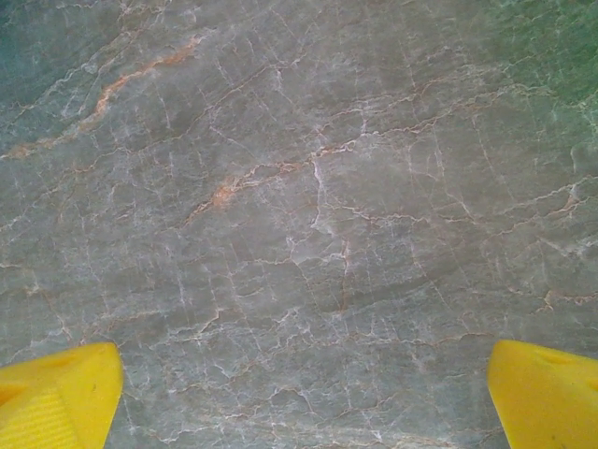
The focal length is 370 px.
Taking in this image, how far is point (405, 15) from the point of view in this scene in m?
0.212

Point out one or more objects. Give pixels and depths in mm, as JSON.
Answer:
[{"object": "grey marbled table", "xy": [308, 206], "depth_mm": 219}]

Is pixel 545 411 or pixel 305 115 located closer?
pixel 545 411

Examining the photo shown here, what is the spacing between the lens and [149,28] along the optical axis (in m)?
0.247

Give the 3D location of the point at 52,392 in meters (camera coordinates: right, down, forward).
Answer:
(-0.048, 0.033, 0.070)

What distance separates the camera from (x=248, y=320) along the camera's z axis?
0.224m

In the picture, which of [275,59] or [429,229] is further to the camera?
[275,59]

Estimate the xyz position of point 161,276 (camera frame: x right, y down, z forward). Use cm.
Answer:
(-9.2, 3.6, 23.8)

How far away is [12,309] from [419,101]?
12.21 inches

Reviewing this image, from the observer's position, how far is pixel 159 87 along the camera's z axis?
0.244 m

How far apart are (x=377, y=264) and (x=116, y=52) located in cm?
22.7

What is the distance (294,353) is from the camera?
8.56 inches

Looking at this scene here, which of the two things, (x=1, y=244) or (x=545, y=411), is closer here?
(x=545, y=411)

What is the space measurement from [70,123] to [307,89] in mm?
172

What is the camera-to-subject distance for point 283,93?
225 millimetres

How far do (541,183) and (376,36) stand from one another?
0.125 metres

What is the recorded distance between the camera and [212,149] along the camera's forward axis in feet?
0.766

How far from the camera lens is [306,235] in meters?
0.219
